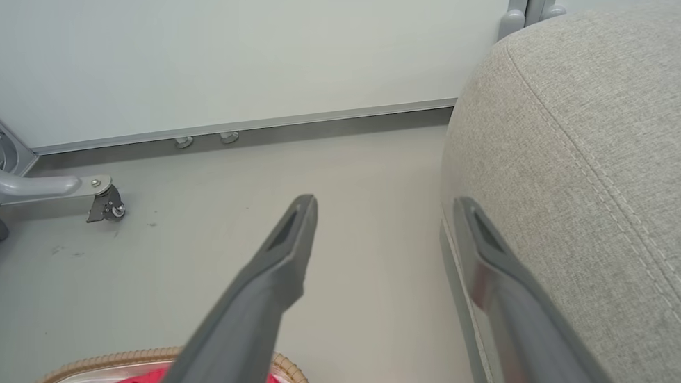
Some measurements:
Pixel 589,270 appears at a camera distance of 170 millimeters.
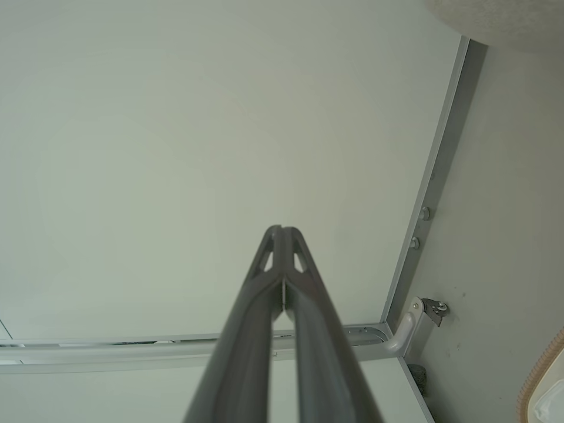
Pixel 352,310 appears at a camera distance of 923 millimeters.
